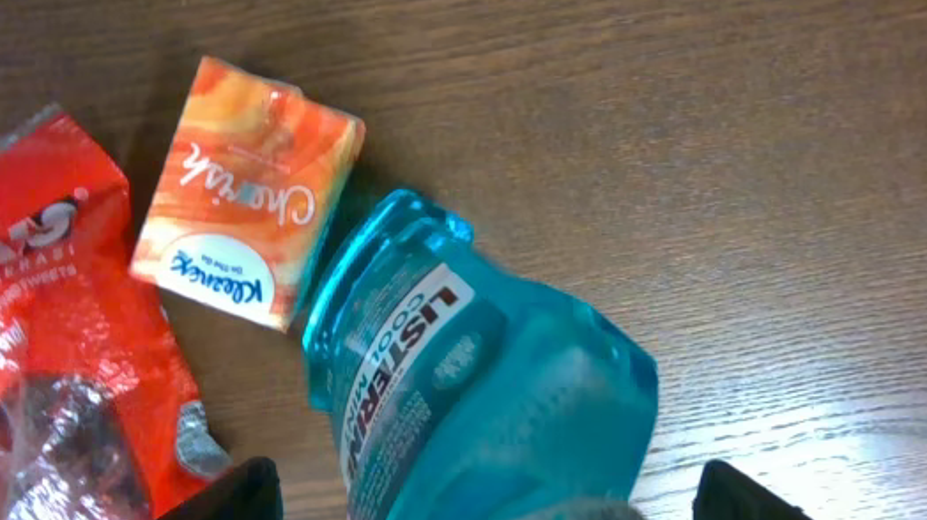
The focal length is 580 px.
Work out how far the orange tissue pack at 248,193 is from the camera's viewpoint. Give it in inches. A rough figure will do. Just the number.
7

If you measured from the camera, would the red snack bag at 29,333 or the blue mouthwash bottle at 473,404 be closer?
blue mouthwash bottle

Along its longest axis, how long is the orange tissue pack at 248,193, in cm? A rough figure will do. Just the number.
8

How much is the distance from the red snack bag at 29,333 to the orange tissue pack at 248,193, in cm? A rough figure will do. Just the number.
8

